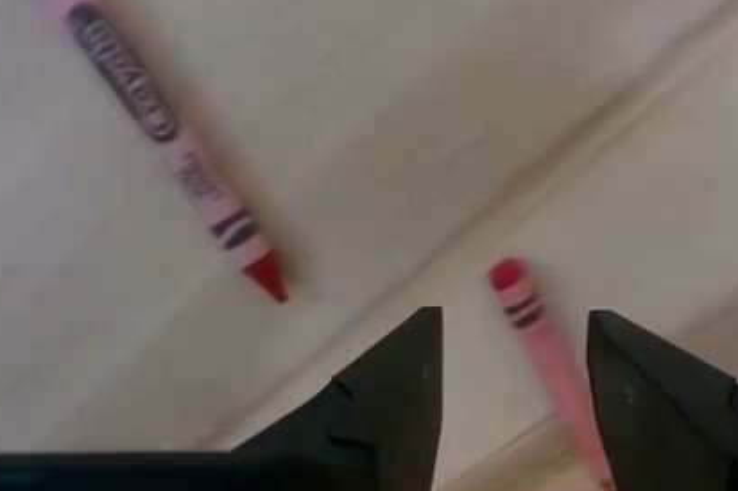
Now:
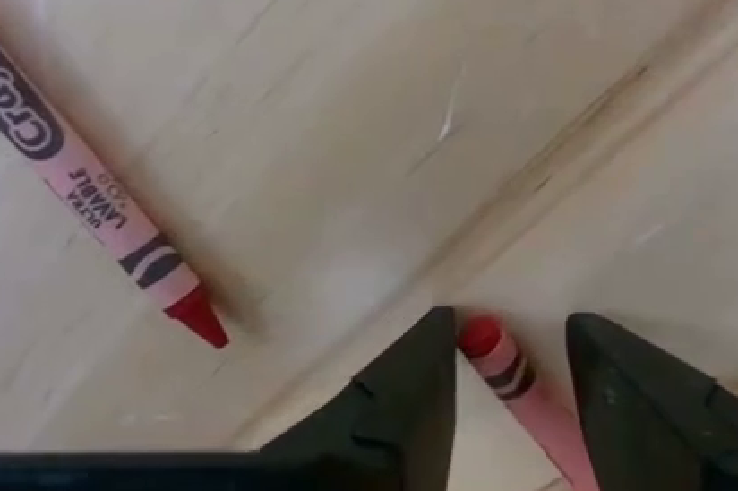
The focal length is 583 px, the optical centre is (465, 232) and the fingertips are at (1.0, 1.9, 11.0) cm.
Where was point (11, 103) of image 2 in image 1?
[146, 97]
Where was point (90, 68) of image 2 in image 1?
[202, 71]
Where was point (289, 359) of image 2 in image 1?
[335, 315]
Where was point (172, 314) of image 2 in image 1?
[247, 273]
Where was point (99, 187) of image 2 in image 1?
[203, 167]
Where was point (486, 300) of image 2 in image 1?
[509, 251]
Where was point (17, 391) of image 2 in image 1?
[100, 337]
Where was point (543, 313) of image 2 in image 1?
[556, 263]
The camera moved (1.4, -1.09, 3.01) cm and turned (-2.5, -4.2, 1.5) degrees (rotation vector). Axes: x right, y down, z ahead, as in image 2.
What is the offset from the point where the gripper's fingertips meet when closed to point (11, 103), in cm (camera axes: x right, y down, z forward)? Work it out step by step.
In image 1: (146, 97)
Lens distortion: small
Corrected for the turn = (146, 97) rotated by (2.5, 4.2, -1.5) degrees = (193, 83)
Disparity in x = 193 - 11 = 182 px
Pixels from centre = 193 - 465 = -272 px
Depth = (focal length * move right - pixels from centre * move ahead) / disparity = (583 * 1.4 - (-272) * 3.01) / 182 = (816.2 - (-818.72)) / 182 = 1634.92 / 182 = 9.0 cm
Right of the camera = (x - centre x) * depth / focal length = (11 - 465) * 9.0 / 583 = -7.0 cm
Down from the camera = (y - centre y) * depth / focal length = (103 - 232) * 9.0 / 583 = -2.0 cm
Offset = (right, down, depth) - fingertips = (-7.0, -2.0, 9.0) - (1.0, 1.9, 11.0) = (-8.0, -3.9, -2.0) cm
Between the fingers? no
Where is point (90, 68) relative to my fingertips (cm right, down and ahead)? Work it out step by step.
In image 1: (202, 71)
Lens distortion: small
Corrected for the turn = (202, 71) rotated by (2.5, 4.2, -1.5) degrees = (245, 55)
Disparity in x = 245 - 90 = 155 px
Pixels from centre = 245 - 465 = -220 px
Depth = (focal length * move right - pixels from centre * move ahead) / disparity = (583 * 1.4 - (-220) * 3.01) / 155 = (816.2 - (-662.2)) / 155 = 1478.4 / 155 = 9.5 cm
Right of the camera = (x - centre x) * depth / focal length = (90 - 465) * 9.5 / 583 = -6.1 cm
Down from the camera = (y - centre y) * depth / focal length = (68 - 232) * 9.5 / 583 = -2.7 cm
Offset = (right, down, depth) - fingertips = (-6.1, -2.7, 9.5) - (1.0, 1.9, 11.0) = (-7.1, -4.6, -1.5) cm
Between the fingers? no
